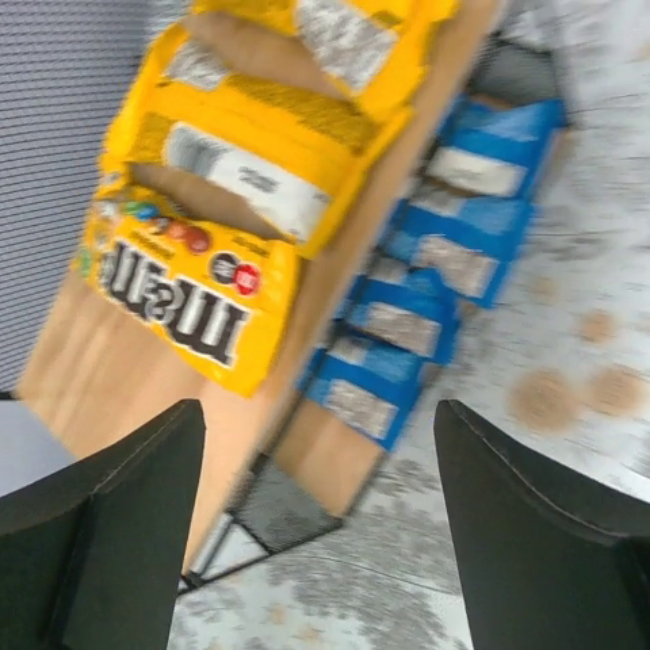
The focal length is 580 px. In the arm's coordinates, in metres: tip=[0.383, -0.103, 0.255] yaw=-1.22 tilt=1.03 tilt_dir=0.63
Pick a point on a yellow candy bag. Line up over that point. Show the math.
Yellow candy bag: pixel (274, 141)
Going straight down, the gripper lands at: (483, 394)
Error right in the image ≈ -0.042 m
Error up in the image ≈ 0.096 m
Image right, in the arm's axes = (cos(yaw), sin(yaw)) = (cos(-1.22), sin(-1.22)) = (0.344, -0.939)
Image up, in the arm's axes = (-sin(yaw), cos(yaw)) = (0.939, 0.344)
Move = error right · image right + error up · image up = -0.042 · (0.344, -0.939) + 0.096 · (0.939, 0.344) = (0.076, 0.072) m
Goal = tip + move = (0.383, -0.103) + (0.076, 0.072) = (0.459, -0.031) m
Distance to move = √(0.076² + 0.072²) = 0.105 m
Lined up to begin with (within 0.02 m)? 0.105 ≥ 0.02, so no
